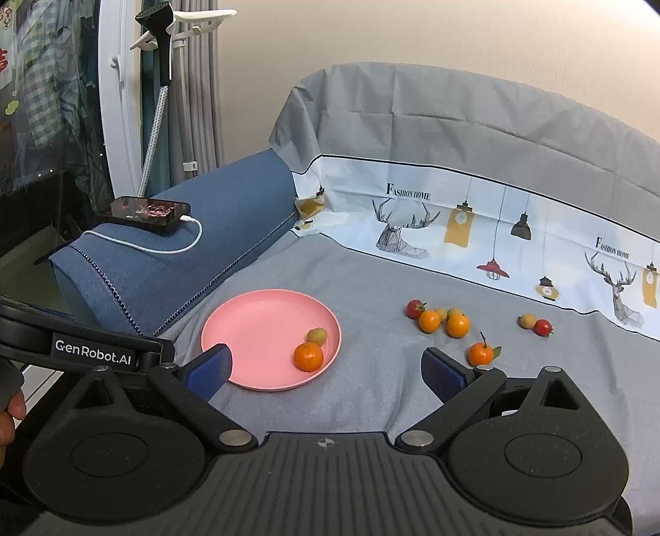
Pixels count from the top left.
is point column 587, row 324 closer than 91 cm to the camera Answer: yep
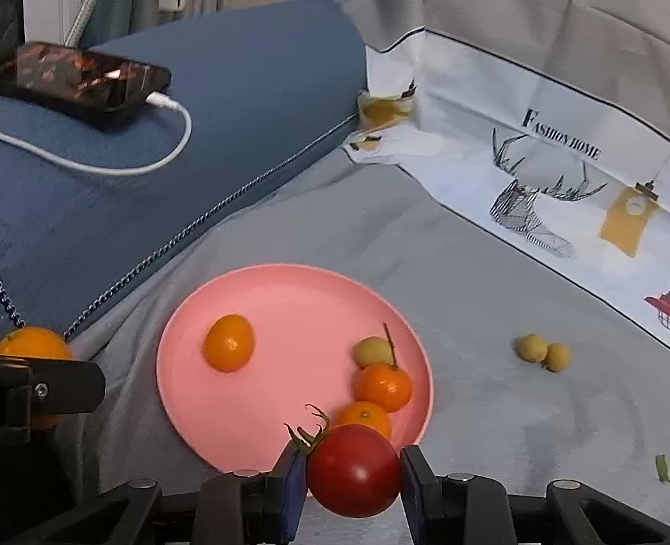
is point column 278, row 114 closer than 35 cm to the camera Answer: nope
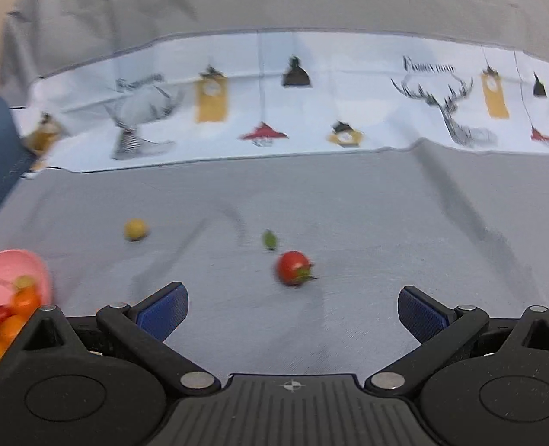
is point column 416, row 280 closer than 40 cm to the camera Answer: yep
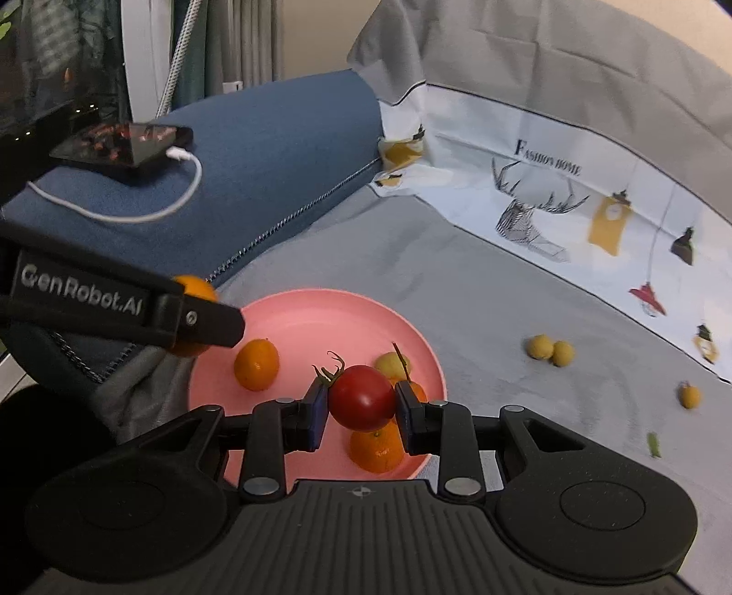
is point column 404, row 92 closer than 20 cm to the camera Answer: nope
